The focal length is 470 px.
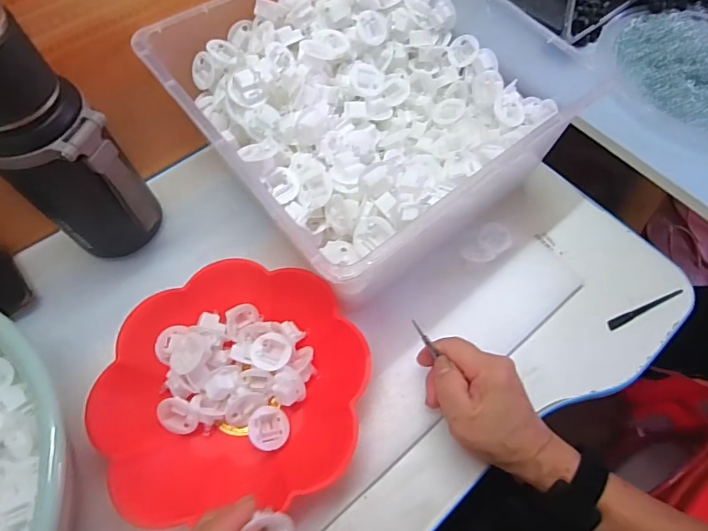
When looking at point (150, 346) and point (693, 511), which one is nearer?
point (150, 346)

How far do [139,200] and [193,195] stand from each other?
89 millimetres

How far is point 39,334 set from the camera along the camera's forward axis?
451 mm

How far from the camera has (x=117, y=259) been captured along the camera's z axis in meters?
0.476

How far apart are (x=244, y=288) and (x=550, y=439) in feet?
0.901

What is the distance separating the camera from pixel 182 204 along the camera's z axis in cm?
49.4

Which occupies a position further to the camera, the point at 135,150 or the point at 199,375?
the point at 135,150

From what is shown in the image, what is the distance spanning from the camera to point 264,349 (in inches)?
15.80

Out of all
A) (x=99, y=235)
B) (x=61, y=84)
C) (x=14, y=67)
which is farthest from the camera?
(x=99, y=235)

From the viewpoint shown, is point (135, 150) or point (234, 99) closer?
point (234, 99)

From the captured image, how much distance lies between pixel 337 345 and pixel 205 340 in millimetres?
108

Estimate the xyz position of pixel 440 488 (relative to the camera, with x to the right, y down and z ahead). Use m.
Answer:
(0.070, 0.177, 0.379)

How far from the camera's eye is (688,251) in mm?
1131

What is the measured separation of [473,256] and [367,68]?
205 millimetres

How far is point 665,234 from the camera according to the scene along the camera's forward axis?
45.37 inches

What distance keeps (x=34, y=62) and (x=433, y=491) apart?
1.380 feet

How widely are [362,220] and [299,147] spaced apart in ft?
0.325

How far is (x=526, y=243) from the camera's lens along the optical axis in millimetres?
454

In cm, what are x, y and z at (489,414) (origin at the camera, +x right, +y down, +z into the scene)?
(9.8, 10.7, 33.6)

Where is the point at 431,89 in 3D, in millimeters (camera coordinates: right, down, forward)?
(80, -179, 462)

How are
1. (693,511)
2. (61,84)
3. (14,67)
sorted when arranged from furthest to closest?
(693,511)
(61,84)
(14,67)

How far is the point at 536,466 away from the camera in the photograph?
334mm

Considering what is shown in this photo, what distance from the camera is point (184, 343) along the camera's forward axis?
393 mm
